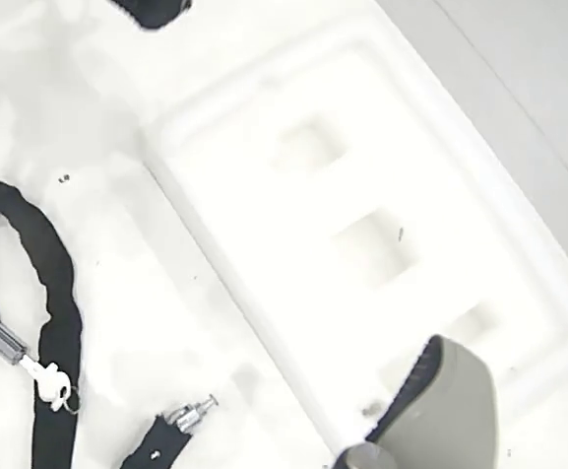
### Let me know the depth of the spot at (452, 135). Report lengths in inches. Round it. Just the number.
16

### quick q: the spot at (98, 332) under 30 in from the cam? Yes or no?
Yes

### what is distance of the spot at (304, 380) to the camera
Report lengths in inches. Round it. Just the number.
13

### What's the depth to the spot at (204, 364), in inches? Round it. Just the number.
14

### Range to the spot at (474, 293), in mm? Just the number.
384

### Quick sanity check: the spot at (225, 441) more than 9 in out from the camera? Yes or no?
Yes

